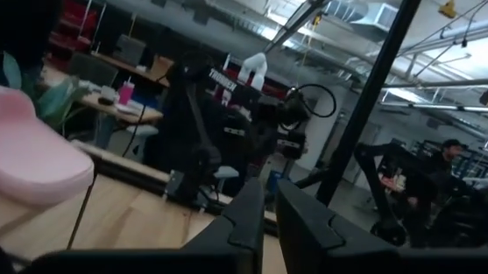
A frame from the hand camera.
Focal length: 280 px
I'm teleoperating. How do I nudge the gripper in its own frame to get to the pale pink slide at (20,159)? 24.2 cm to the left, 5.8 cm down, 17.0 cm forward
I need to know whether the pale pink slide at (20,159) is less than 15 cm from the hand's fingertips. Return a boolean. false
